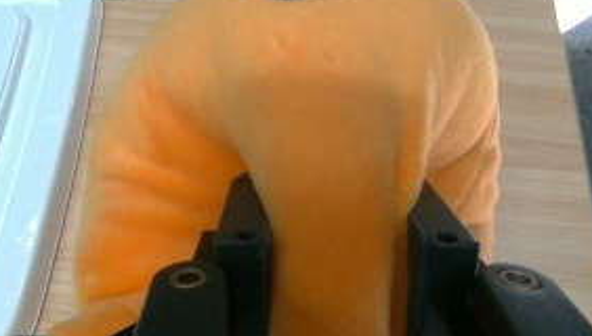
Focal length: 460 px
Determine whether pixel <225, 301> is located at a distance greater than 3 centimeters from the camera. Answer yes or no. yes
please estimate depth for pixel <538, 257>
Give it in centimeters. approximately 17.9 centimeters
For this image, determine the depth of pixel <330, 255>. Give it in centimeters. approximately 8.1 centimeters
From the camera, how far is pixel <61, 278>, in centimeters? approximately 17.7 centimeters
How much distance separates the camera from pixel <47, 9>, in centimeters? approximately 24.7 centimeters
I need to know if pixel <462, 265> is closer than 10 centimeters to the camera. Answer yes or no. yes
